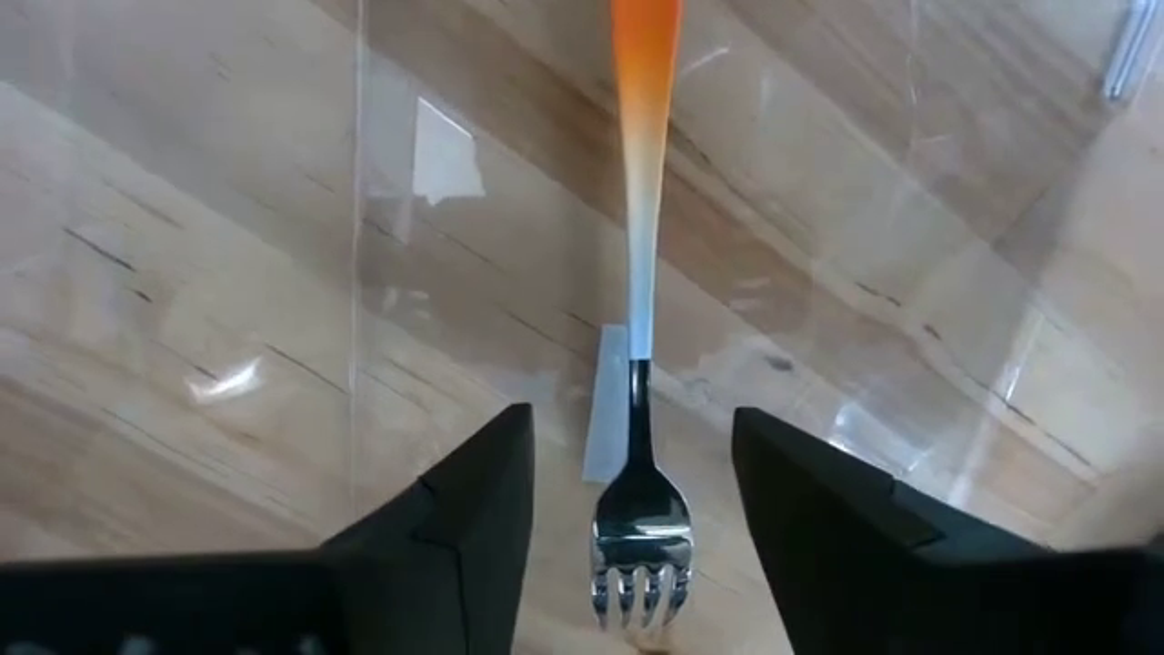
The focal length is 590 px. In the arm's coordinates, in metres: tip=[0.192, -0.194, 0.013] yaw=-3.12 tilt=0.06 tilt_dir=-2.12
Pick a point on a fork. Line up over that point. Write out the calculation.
Fork: pixel (637, 328)
Where the gripper would land: (642, 396)
Offset right in the image ≈ -0.002 m
Offset up in the image ≈ 0.016 m
Image right, in the arm's axes = (cos(yaw), sin(yaw)) = (cos(-3.12), sin(-3.12)) = (-1.000, -0.022)
Image up, in the arm's axes = (-sin(yaw), cos(yaw)) = (0.022, -1.000)
Move = offset right * image right + offset up * image up = -0.002 * (-1.000, -0.022) + 0.016 * (0.022, -1.000) = (0.002, -0.016) m
New position = tip + move = (0.192, -0.194) + (0.002, -0.016) = (0.194, -0.210) m
Length of the move = sqrt(0.002^2 + (-0.016)^2) = 0.016 m
Lined up before moving (within 0.02 m)? 0.016 < 0.02, so yes
